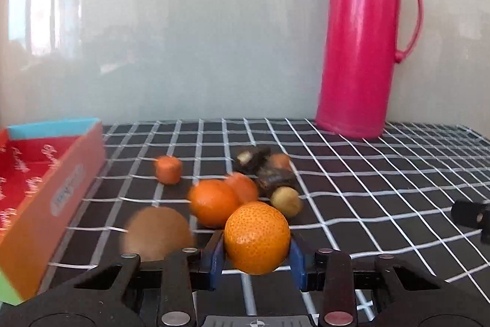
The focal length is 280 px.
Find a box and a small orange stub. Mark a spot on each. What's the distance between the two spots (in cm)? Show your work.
Box: at (25, 182), depth ≈ 25.8 cm
Small orange stub: at (167, 167), depth ≈ 28.4 cm
Gap in the image plane ≈ 19.7 cm
Depth gap = 28.4 - 25.8 = 2.6 cm
Total distance = sqrt(gap in the image plane^2 + depth gap^2) = sqrt(19.7^2 + 2.6^2) = 19.9 cm
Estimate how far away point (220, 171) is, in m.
0.326
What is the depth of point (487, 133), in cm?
66.7
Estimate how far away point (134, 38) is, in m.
0.431
